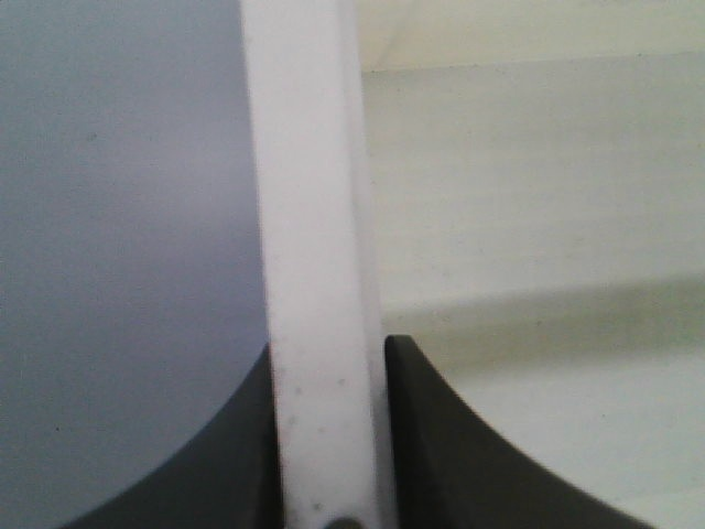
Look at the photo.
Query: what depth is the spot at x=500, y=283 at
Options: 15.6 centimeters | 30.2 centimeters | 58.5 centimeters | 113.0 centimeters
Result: 30.2 centimeters
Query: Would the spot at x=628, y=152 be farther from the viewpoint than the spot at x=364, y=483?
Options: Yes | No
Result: Yes
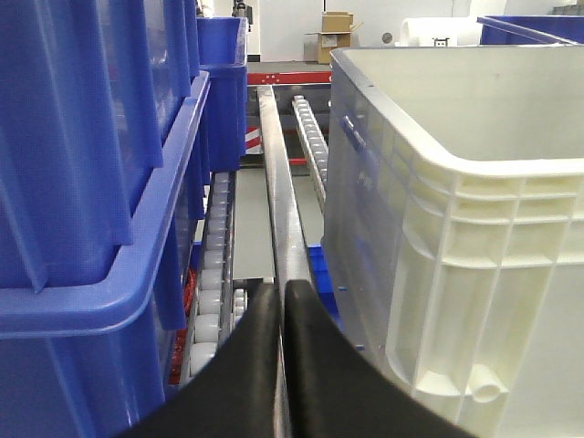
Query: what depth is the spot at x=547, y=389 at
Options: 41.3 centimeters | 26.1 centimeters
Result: 26.1 centimeters
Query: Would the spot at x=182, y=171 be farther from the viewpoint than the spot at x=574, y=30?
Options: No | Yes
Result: No
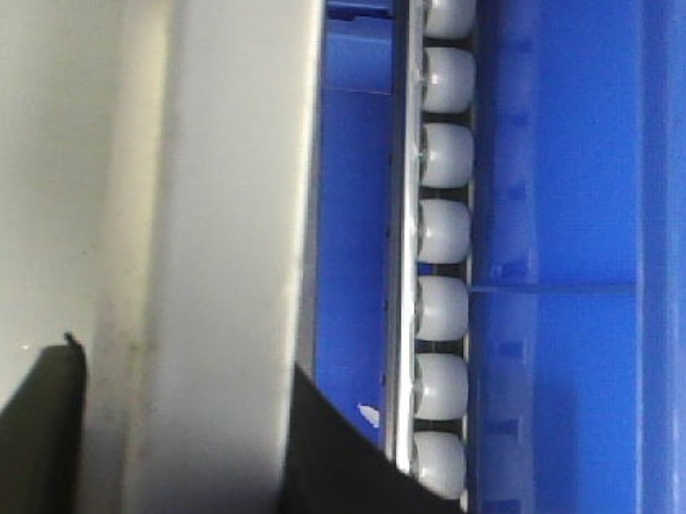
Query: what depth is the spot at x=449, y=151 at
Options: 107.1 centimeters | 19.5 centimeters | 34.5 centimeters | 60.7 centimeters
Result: 34.5 centimeters
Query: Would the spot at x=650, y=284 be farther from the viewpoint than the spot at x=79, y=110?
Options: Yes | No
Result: No
